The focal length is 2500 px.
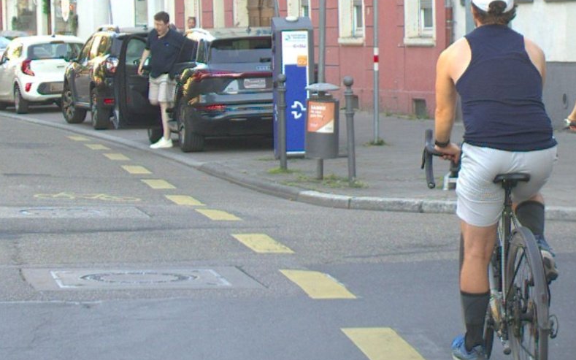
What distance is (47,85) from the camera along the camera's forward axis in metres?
47.7

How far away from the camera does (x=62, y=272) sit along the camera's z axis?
15592 millimetres

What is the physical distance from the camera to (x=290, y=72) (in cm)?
3230

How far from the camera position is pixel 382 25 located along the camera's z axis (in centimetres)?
4272

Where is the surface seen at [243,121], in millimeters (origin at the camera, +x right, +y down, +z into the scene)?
(-578, -753, 32398)

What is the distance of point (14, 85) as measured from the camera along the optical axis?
50.6 m

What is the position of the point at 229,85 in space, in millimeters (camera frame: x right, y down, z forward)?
(-756, -1216, 32243)

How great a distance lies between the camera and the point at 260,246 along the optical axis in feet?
57.4

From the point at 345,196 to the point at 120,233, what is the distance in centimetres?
511

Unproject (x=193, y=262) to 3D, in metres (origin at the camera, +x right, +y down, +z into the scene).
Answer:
(-0.61, 0.53, 16.23)

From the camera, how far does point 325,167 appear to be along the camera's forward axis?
2798 centimetres

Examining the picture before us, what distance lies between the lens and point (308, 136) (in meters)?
30.0

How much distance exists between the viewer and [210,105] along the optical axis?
108 feet
